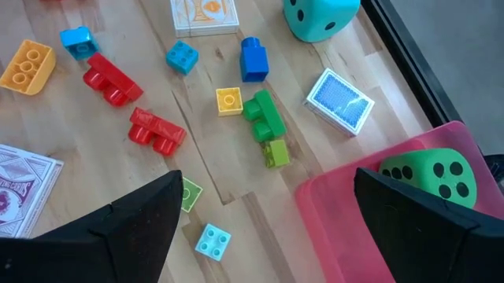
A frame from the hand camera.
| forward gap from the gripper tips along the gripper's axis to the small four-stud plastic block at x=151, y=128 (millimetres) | 191 |
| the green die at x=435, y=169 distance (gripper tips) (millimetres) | 281 |
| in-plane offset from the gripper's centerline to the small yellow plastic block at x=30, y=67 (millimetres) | left: 277 and up: 30 |
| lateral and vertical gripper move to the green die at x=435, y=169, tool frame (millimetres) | right: 206 and down: 82 |
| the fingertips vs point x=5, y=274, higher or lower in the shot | higher |
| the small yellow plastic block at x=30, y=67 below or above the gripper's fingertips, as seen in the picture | above |
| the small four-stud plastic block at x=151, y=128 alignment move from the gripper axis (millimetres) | left: 127 and down: 38 |
